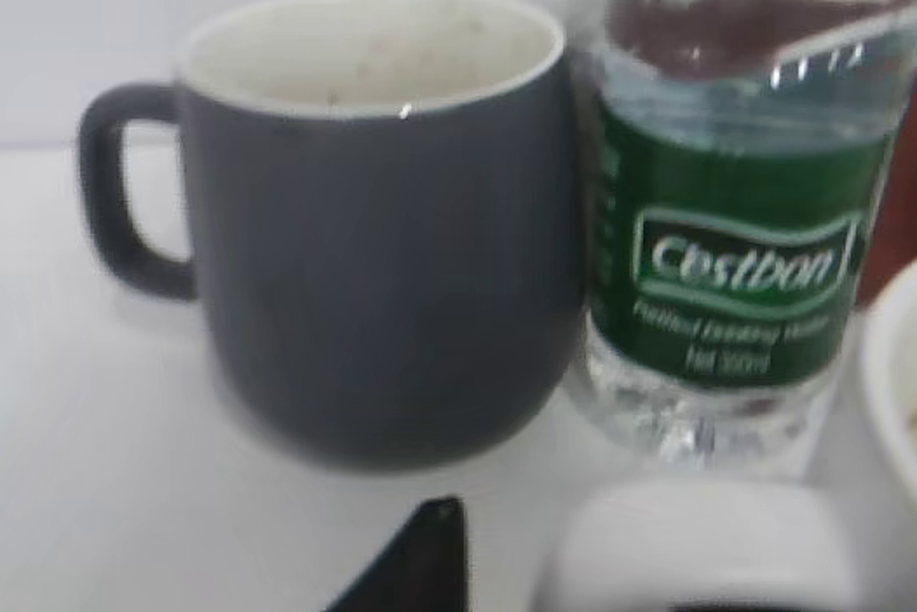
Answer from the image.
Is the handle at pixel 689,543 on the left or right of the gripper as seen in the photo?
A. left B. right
B.
